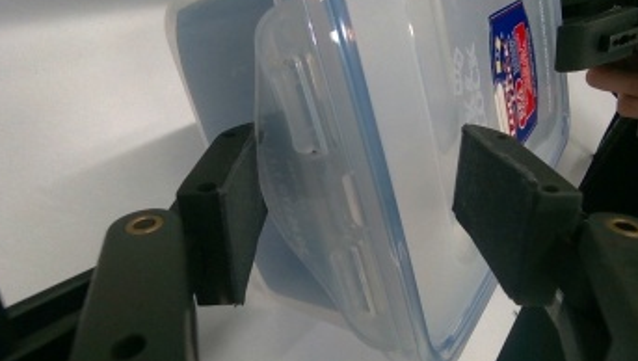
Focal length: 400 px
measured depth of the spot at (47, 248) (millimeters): 123
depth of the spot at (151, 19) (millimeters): 182
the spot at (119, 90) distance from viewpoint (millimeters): 159
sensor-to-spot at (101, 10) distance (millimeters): 171
